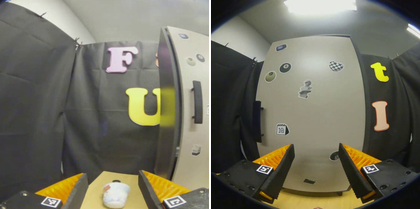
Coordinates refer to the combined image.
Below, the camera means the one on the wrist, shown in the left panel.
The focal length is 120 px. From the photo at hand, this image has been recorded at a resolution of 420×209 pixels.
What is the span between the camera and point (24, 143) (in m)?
0.613

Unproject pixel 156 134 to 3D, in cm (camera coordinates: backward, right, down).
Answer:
(-82.2, 39.4, 25.7)

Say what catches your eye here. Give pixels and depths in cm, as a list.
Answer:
- small white bottle (116, 194): 39.8 cm

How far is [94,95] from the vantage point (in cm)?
104.7

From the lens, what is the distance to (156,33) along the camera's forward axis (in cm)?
202.2

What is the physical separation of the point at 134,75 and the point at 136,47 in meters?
0.397

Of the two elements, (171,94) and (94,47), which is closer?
(171,94)

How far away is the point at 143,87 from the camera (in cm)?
95.7

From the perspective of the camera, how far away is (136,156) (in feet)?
2.740

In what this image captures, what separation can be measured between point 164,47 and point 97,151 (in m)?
0.976

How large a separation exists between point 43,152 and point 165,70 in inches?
38.78

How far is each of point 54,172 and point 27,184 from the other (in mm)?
305

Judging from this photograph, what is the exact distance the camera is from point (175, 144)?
33.9 cm

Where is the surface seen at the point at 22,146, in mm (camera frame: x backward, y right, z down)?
(-601, -535, 286)

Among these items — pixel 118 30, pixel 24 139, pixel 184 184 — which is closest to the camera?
pixel 184 184

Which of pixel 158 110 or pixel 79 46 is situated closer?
pixel 158 110

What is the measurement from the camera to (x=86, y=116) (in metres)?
1.011

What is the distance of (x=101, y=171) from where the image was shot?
35.55 inches
